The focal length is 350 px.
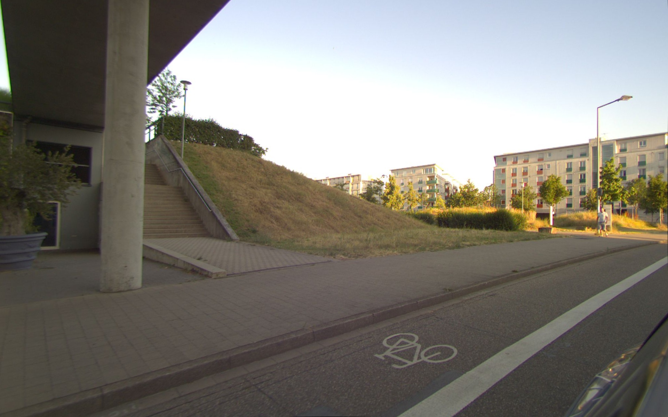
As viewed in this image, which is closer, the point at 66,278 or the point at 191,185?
the point at 66,278

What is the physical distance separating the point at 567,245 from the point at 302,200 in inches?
519

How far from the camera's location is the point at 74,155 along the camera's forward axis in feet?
26.9

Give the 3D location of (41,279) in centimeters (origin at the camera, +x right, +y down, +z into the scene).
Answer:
(-560, 141, 670)

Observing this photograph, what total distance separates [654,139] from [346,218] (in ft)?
279

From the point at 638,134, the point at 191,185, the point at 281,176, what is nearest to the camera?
the point at 191,185

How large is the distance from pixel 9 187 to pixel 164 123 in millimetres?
15044

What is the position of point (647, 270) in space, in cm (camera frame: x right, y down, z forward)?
(836, 167, 909)

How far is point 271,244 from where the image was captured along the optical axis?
11.6 metres

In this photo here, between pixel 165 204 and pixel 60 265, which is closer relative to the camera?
pixel 60 265

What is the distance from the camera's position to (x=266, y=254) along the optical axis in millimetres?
9679

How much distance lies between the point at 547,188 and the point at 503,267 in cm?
3748

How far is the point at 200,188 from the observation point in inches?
634

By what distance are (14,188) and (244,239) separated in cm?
693

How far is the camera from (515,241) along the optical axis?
15.1 m

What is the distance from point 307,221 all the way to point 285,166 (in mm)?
9189

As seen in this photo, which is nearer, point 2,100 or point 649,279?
point 649,279

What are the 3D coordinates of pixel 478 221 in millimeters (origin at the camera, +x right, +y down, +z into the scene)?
(11538, 1260, 26706)

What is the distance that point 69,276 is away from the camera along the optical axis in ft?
22.9

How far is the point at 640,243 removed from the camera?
16041mm

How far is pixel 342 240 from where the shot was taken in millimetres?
13651

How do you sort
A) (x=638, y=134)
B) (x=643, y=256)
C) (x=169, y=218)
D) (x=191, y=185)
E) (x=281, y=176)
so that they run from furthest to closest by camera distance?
1. (x=638, y=134)
2. (x=281, y=176)
3. (x=191, y=185)
4. (x=169, y=218)
5. (x=643, y=256)

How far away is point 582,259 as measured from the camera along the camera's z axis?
10.7 meters
